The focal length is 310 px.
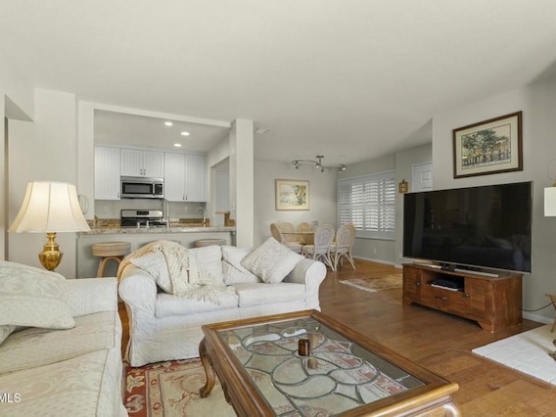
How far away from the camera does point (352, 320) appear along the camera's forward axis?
3123 millimetres

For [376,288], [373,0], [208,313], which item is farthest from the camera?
[376,288]

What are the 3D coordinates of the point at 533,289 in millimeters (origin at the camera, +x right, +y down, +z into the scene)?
(2648, 834, 3083)

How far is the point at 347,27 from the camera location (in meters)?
2.17

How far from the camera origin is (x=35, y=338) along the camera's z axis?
151 centimetres

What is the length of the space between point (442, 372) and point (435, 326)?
94 centimetres

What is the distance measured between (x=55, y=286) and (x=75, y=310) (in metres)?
0.23

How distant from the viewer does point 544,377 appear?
1.95 meters

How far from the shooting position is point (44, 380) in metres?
1.06

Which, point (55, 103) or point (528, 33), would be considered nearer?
point (528, 33)

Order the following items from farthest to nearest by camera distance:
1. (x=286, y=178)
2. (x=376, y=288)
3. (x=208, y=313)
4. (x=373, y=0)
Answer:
(x=286, y=178) > (x=376, y=288) > (x=208, y=313) > (x=373, y=0)

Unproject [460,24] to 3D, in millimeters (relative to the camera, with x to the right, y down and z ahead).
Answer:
(1279, -1284, 2109)

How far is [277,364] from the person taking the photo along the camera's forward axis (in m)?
1.41

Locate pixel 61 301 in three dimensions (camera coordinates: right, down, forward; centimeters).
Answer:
(-114, 49, 169)

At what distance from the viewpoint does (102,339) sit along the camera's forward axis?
1.50 metres

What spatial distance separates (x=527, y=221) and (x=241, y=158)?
327 centimetres

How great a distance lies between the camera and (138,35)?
2.34m

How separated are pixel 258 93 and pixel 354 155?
3796mm

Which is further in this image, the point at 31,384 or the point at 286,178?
the point at 286,178

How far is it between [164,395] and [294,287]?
1.27m

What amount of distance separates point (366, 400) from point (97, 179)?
584 centimetres

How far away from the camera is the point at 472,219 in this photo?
3067mm

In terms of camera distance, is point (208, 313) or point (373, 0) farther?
point (208, 313)
